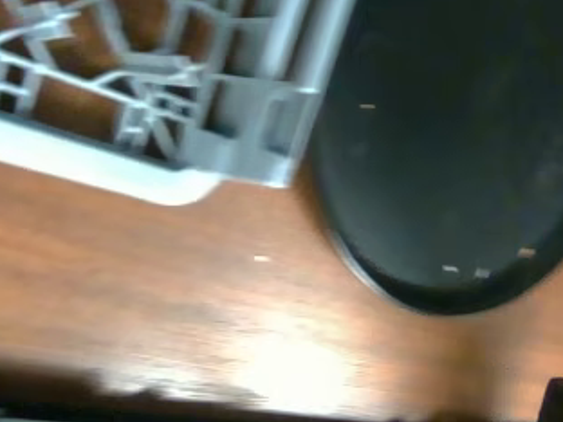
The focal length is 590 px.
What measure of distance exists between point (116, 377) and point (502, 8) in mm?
375

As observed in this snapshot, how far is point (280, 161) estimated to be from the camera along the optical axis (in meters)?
0.257

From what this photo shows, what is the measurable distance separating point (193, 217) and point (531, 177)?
1.005 ft

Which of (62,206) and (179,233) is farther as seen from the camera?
(179,233)

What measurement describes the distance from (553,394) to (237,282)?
29.5 cm

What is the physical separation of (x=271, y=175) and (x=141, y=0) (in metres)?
0.124

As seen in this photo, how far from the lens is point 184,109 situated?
31.5 centimetres

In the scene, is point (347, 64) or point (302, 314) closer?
point (347, 64)

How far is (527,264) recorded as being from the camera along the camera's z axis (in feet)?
1.705

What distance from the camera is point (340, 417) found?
1.507ft

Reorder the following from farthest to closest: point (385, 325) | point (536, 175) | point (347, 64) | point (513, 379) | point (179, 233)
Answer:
point (513, 379), point (536, 175), point (385, 325), point (347, 64), point (179, 233)

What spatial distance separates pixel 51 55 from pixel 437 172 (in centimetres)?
28.5

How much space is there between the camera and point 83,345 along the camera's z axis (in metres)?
0.335

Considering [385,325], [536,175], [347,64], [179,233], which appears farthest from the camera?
[536,175]

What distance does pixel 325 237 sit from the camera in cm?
40.7

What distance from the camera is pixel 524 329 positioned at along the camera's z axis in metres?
0.556

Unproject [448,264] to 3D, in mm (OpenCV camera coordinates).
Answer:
(133, 43, 475)

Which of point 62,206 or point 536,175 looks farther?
point 536,175

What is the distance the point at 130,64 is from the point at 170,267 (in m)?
0.123

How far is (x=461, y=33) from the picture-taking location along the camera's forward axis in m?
0.425

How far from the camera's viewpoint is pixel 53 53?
28.5 centimetres

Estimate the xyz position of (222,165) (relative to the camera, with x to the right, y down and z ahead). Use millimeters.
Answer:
(-29, -23, 288)

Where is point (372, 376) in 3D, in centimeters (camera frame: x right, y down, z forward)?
(7.1, 13.0, 46.6)
